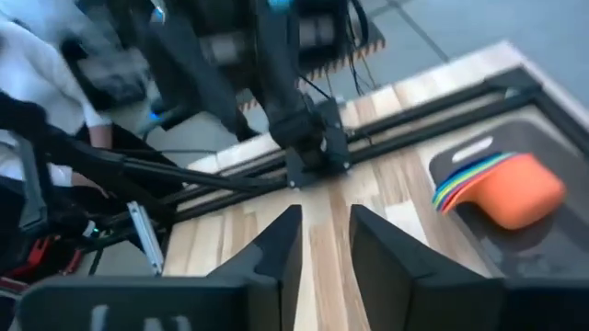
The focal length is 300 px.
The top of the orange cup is 87 mm above the table.
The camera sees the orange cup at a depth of 317 mm.
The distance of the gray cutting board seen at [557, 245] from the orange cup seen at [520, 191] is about 90 mm.
